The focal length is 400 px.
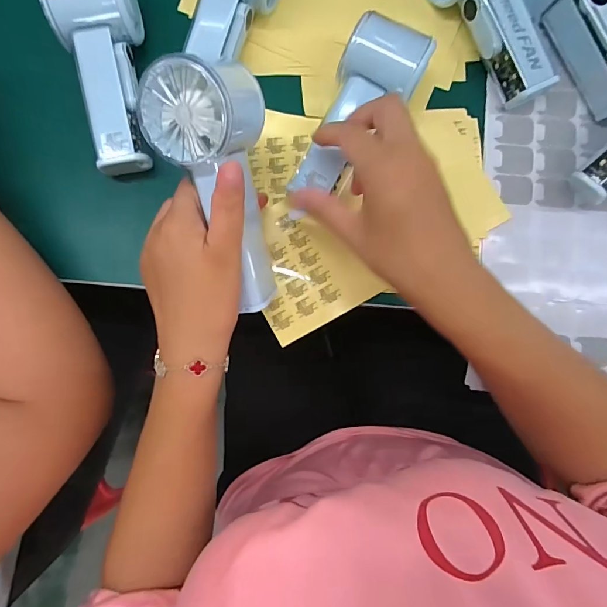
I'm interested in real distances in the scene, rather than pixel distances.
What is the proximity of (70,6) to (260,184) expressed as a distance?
185 millimetres

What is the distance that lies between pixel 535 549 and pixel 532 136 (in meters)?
0.317

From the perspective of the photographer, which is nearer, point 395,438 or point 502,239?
point 502,239

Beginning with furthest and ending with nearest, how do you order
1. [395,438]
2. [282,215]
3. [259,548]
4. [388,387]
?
[388,387] > [395,438] > [282,215] > [259,548]

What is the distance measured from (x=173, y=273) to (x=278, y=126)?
17.6 cm

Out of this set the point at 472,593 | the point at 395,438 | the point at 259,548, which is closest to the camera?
the point at 472,593

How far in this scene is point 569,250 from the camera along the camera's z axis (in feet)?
1.116

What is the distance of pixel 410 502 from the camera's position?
0.232m

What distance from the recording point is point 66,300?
0.283 m

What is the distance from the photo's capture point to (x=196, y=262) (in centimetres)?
22.3

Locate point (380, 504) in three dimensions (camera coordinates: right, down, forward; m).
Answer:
(0.044, 0.118, 0.238)

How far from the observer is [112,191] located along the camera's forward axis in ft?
1.143

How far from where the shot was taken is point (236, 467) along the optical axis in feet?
1.695

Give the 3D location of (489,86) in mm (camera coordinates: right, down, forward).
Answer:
(158, -188, 348)

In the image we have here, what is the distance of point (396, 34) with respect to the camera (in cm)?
28.9

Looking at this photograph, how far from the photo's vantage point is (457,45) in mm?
349

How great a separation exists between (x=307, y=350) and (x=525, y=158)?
32.6cm

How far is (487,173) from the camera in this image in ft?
1.126

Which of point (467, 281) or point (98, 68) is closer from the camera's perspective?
point (467, 281)

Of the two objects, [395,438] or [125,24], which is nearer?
[125,24]

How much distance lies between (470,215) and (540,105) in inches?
4.59

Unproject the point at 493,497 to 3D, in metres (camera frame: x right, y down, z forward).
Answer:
(0.102, 0.105, 0.223)

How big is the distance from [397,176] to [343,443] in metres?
0.300
